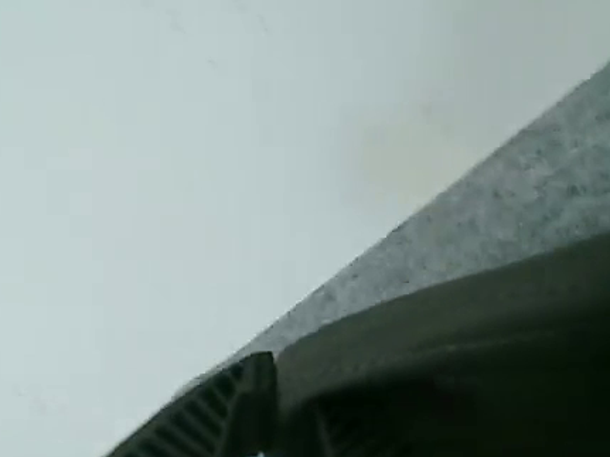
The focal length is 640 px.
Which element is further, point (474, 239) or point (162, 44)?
point (474, 239)

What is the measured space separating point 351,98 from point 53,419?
213 mm

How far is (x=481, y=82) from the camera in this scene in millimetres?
267

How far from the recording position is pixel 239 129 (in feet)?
0.811

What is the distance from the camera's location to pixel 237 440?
110mm

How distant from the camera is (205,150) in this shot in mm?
248

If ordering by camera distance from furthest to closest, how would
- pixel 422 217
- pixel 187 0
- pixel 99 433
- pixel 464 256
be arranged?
pixel 99 433, pixel 422 217, pixel 464 256, pixel 187 0

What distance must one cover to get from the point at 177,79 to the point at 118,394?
171 mm

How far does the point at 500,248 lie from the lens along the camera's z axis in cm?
26.4

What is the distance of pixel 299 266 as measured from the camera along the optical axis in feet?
0.997

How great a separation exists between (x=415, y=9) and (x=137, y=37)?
0.326ft

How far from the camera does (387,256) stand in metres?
0.299

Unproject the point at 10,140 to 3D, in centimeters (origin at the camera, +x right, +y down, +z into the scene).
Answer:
(-10.1, -3.0, 22.4)

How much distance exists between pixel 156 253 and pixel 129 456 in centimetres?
17.9

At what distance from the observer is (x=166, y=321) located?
30.1 cm

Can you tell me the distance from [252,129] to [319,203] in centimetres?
5.0

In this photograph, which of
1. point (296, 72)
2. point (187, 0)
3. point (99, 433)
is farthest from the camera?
point (99, 433)

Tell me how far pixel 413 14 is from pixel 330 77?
0.038 metres

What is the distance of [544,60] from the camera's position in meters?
0.267

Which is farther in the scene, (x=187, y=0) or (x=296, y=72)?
(x=296, y=72)

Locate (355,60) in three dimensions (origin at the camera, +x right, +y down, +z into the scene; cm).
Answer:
(1.9, -6.3, 24.4)

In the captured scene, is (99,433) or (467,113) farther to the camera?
(99,433)

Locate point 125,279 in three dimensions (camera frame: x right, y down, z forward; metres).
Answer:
(-0.077, 0.022, 0.275)
